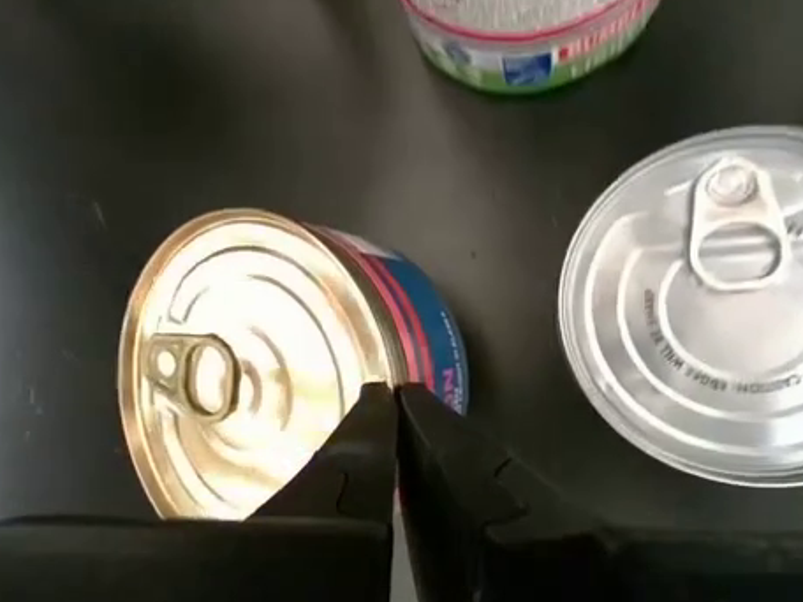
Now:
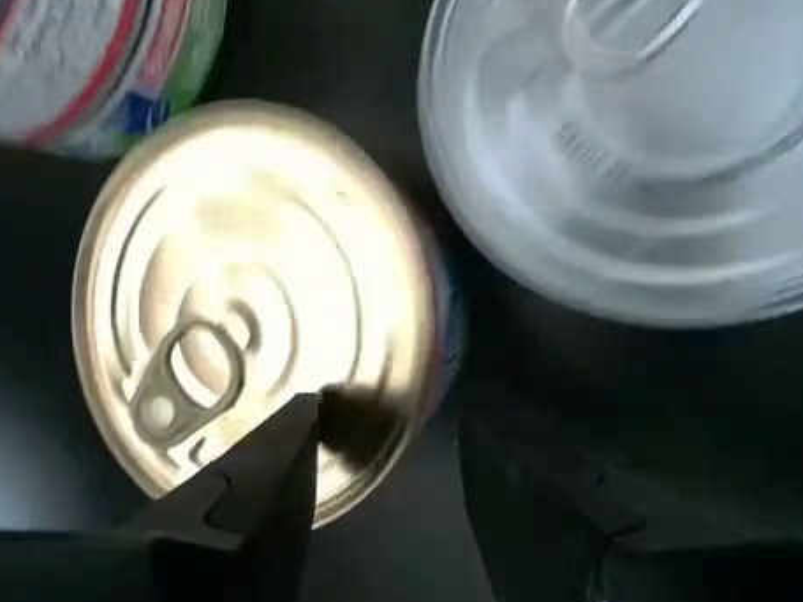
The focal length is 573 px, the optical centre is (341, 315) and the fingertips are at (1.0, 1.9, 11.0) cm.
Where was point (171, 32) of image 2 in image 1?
[605, 34]
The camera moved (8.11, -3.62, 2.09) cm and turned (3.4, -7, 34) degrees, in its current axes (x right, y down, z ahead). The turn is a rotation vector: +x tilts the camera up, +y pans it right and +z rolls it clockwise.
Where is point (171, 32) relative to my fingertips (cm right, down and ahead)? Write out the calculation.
In image 1: (605, 34)
Lens distortion: small
With the camera's turn undone = (605, 34) rotated by (-3.4, 7, -34) degrees = (479, -57)
Parallax in x = 479 - 171 = 308 px
Pixels from centre = 479 - 341 = 138 px
Depth = (focal length · move right - pixels from centre · move ahead) / parallax = (573 · 8.11 - 138 · 2.09) / 308 = (4647.03 - 288.42) / 308 = 4358.61 / 308 = 14.2 cm
Right of the camera = (x - centre x) · depth / focal length = (171 - 341) · 14.2 / 573 = -4.2 cm
Down from the camera = (y - centre y) · depth / focal length = (32 - 315) · 14.2 / 573 = -7.0 cm
From the fingertips = (right, down, depth) - fingertips = (-4.2, -7.0, 14.2) - (1.0, 1.9, 11.0) = (-5.2, -8.9, 3.2) cm
Between the fingers? no
